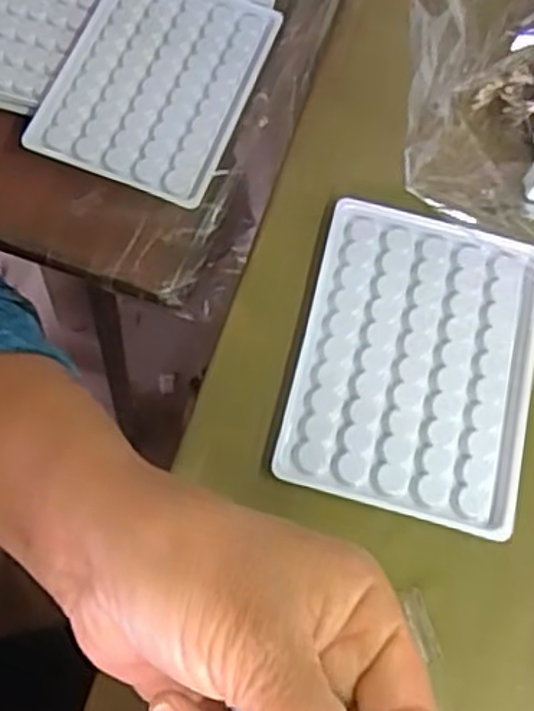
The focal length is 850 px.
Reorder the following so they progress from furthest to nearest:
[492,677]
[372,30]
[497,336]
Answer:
[372,30] > [497,336] > [492,677]

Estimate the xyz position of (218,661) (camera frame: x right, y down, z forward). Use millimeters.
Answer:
(-13, 79, 227)

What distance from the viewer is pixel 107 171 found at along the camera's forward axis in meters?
0.404

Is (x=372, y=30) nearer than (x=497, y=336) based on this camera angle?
No

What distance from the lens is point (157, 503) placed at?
25.2 cm

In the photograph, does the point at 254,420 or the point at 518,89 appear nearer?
the point at 254,420

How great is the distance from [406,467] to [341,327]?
63 mm

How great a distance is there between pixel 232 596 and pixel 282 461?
11.1 cm

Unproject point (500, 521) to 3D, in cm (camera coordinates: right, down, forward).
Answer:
(8.8, 6.3, 33.8)

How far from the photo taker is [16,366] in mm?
303

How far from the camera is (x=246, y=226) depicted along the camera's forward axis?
42.0 centimetres

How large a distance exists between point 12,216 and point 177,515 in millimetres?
231

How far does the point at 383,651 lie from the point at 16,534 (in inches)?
4.80

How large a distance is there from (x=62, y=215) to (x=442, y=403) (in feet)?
0.680

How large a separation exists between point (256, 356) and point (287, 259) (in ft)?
0.163

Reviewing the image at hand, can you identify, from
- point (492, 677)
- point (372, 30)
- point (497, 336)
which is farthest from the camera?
point (372, 30)

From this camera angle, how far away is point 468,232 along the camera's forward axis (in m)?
0.379

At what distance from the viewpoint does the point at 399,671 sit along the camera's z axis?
0.819ft

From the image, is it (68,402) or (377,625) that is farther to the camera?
(68,402)

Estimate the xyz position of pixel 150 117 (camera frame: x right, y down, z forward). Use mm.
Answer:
(-59, -120, 415)

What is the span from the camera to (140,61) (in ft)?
1.393

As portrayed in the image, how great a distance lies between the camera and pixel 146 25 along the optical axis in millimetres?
434

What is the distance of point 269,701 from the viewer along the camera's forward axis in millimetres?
220
